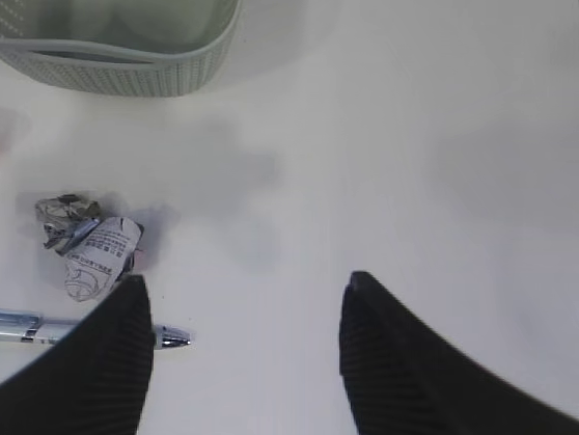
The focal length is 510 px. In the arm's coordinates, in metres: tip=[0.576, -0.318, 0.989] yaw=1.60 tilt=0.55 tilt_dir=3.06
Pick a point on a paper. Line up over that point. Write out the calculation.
Paper: pixel (86, 242)
Spot straight below the gripper: (215, 260)
Error right in the image ≈ -0.076 m
Error up in the image ≈ 0.011 m
Image right, in the arm's axes = (cos(yaw), sin(yaw)) = (cos(1.60), sin(1.60)) = (-0.029, 1.000)
Image up, in the arm's axes = (-sin(yaw), cos(yaw)) = (-1.000, -0.029)
Move = error right * image right + error up * image up = -0.076 * (-0.029, 1.000) + 0.011 * (-1.000, -0.029) = (-0.009, -0.076) m
Target = tip + move = (0.576, -0.318) + (-0.009, -0.076) = (0.567, -0.394) m
Distance to move = sqrt((-0.009)^2 + (-0.076)^2) = 0.077 m
Lined up before moving (within 0.02 m)? 0.077 >= 0.02, so no
